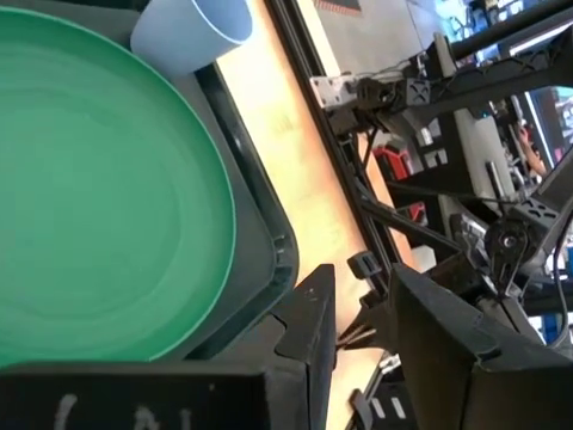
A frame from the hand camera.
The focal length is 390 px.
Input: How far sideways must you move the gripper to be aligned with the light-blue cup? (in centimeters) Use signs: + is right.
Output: -12.3
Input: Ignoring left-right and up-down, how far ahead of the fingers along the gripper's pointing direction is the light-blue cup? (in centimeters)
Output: 25.7
